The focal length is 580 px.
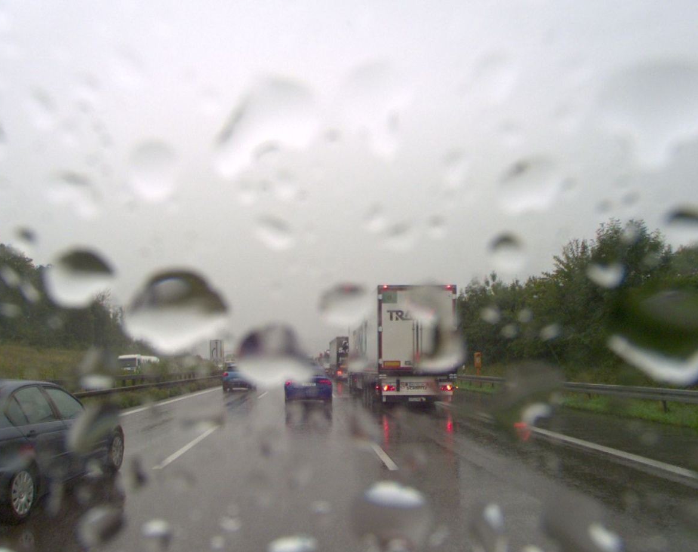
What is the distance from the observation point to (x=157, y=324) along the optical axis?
167 feet

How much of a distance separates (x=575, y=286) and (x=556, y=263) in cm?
328

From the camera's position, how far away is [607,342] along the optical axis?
85.8ft

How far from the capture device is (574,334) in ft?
91.7

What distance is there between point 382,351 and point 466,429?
11.9 ft

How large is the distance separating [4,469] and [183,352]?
4824 centimetres

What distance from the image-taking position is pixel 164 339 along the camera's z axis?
5105 centimetres

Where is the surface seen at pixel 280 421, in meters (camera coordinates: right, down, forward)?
(-2.45, 5.06, 19.64)

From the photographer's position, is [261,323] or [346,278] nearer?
[346,278]

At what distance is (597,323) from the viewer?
2679cm

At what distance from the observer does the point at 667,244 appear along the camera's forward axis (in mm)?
27178

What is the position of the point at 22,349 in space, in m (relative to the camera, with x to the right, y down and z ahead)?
(-45.24, 9.98, 75.54)

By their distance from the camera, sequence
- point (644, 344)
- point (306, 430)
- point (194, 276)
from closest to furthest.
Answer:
point (306, 430), point (644, 344), point (194, 276)

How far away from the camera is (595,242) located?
2739 cm

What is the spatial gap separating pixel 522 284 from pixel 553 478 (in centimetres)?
3433

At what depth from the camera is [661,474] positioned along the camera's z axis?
7.80 metres

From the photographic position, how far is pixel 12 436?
204 inches

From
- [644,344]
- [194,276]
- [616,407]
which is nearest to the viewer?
[616,407]

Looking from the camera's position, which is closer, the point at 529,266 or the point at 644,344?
the point at 529,266

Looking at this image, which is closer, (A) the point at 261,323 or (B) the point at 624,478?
(B) the point at 624,478

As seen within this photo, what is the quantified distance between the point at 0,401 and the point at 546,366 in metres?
30.8

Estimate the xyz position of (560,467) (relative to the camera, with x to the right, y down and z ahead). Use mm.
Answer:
(2969, 2714, 8204)

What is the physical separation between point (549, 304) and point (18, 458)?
2956cm
